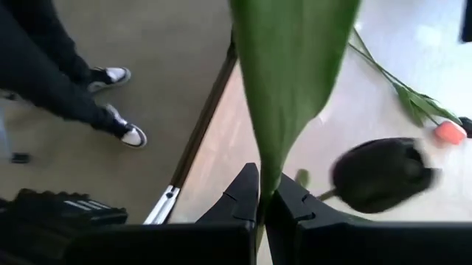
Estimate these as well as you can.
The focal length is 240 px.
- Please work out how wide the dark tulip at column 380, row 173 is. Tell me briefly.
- Maybe 4.3 cm.
